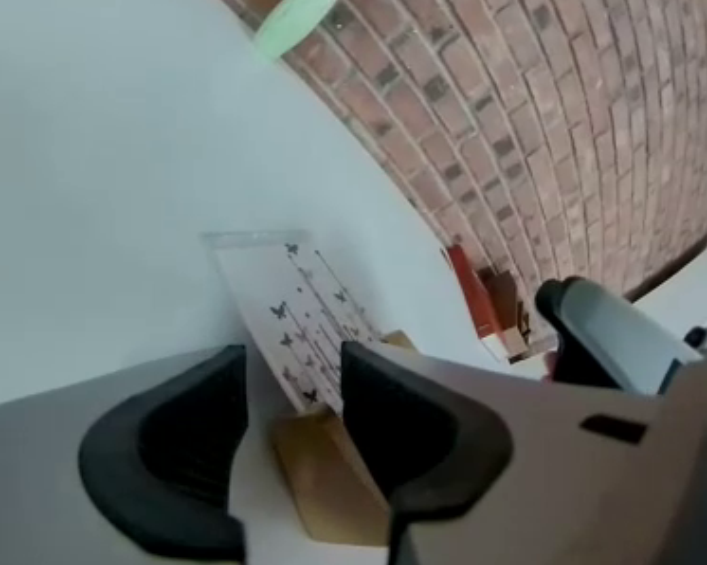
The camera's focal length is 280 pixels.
depth at pixel (313, 150)	273 millimetres.
greater camera distance (pixel (440, 179), pixel (311, 469))	Pixel (440, 179).
nearest pick (pixel (505, 143), pixel (112, 95))	Pixel (112, 95).
further back: pixel (357, 33) or pixel (156, 253)	Pixel (357, 33).
distance between pixel (112, 95) and pixel (313, 150)	207 millimetres.
point-to-point distance pixel (505, 143)–pixel (440, 179)	150 millimetres.
distance pixel (357, 33) to pixel (156, 253)	443 millimetres.
